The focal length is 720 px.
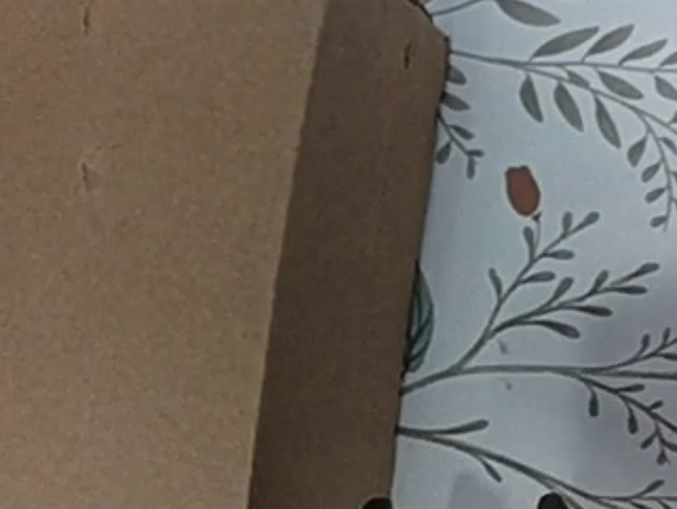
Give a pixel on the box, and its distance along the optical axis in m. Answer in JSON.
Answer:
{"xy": [136, 288], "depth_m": 0.103}

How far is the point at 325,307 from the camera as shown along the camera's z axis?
0.345 feet

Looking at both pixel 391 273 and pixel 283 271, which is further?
pixel 391 273

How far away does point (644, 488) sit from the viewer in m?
0.120

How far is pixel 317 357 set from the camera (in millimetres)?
106

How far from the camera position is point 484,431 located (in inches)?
5.22

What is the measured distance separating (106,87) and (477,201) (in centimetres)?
7.0

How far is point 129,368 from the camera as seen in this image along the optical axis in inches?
4.05

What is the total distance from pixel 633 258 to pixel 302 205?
0.064 m

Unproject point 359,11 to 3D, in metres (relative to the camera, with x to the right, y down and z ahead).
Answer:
(0.003, -0.035, 0.100)

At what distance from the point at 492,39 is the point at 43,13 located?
0.277ft

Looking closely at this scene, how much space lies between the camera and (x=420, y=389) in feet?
0.452

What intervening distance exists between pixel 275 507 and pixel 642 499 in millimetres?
68

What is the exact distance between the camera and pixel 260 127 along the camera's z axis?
0.095 meters

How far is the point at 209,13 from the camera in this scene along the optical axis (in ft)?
0.327

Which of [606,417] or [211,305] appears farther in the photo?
[606,417]

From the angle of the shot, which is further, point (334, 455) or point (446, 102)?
point (446, 102)

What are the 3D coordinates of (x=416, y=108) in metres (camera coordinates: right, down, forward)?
(0.014, -0.025, 0.123)
